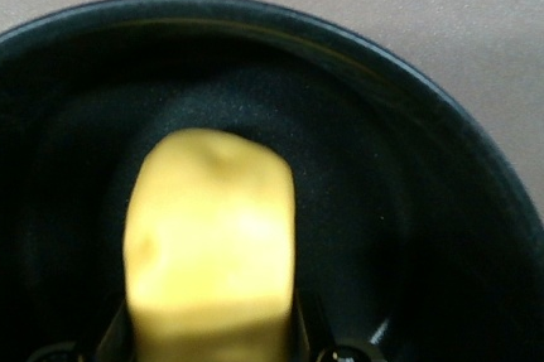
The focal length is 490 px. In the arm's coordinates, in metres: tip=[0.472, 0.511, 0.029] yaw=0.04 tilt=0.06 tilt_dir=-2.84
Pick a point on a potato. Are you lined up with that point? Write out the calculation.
Potato: pixel (210, 273)
Going straight down, the gripper lands at: (213, 313)
Gap right in the picture ≈ 0.003 m
Gap up in the picture ≈ 0.026 m
Picture right, in the arm's axes = (cos(yaw), sin(yaw)) = (cos(0.04), sin(0.04)) = (0.999, 0.040)
Picture up, in the arm's axes = (-sin(yaw), cos(yaw)) = (-0.040, 0.999)
Move = gap right × picture right + gap up × picture up = 0.003 × (0.999, 0.040) + 0.026 × (-0.040, 0.999) = (0.002, 0.026) m
New position = tip + move = (0.472, 0.511) + (0.002, 0.026) = (0.474, 0.537) m
Distance to move = √(0.002² + 0.026²) = 0.026 m
Lined up (within 0.02 m)? 0.026 ≥ 0.02, so no
